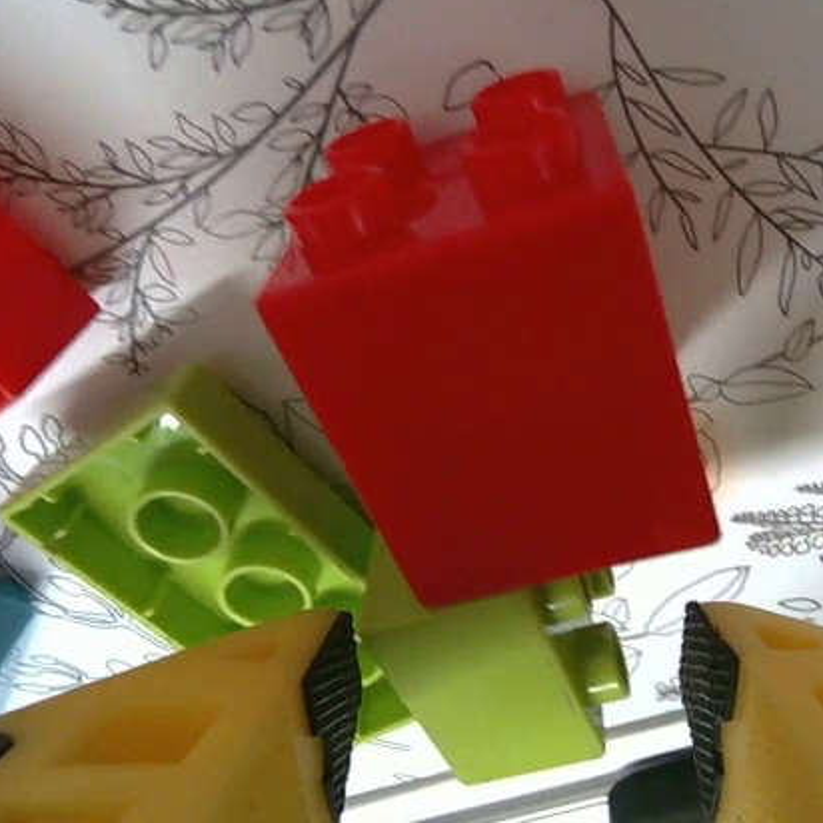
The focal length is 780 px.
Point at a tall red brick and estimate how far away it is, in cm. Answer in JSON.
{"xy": [488, 384], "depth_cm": 6.5}
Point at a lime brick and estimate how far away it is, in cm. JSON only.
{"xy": [188, 534], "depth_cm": 10.4}
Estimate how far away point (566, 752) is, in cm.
9.6
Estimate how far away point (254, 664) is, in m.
0.07
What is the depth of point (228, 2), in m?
0.08
